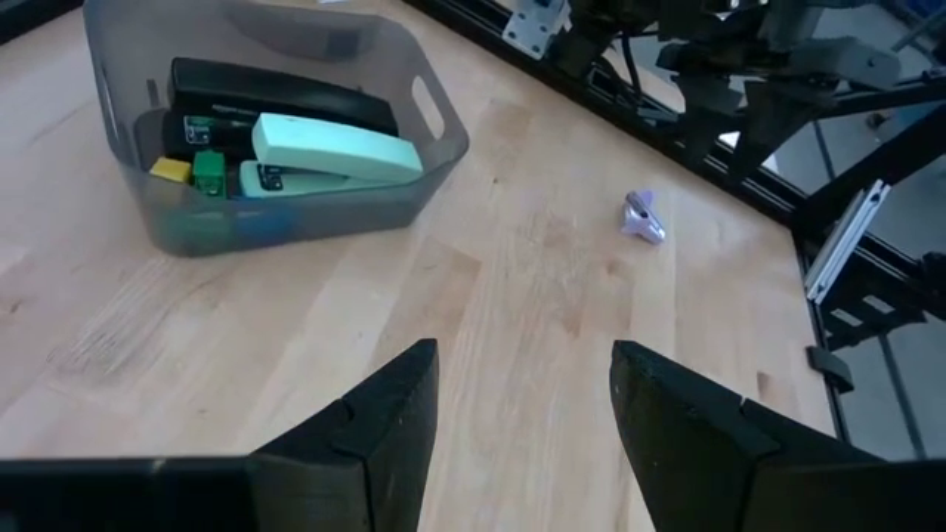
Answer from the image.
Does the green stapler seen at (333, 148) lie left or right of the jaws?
left
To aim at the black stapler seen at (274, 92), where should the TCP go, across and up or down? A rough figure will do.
left: 14 cm; up: 6 cm
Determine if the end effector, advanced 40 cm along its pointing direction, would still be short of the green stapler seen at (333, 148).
no
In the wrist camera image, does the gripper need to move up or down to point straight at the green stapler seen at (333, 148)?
up
